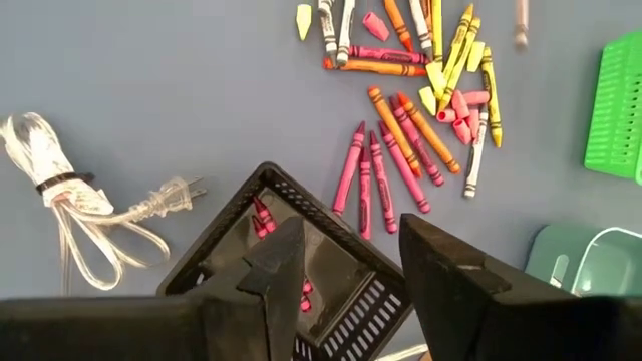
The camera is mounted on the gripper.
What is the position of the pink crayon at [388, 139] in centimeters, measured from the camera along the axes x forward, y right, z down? [28.2, 6.0, -3.4]
